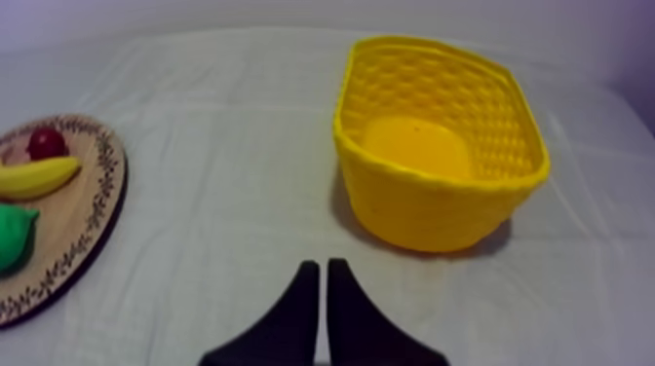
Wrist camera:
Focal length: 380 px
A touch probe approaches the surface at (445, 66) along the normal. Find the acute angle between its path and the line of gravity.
~84°
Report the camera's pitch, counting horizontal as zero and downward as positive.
~47°
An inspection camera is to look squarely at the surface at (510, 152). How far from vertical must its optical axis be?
~77°
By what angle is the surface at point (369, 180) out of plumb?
~11°
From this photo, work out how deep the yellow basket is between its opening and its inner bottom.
~10 cm
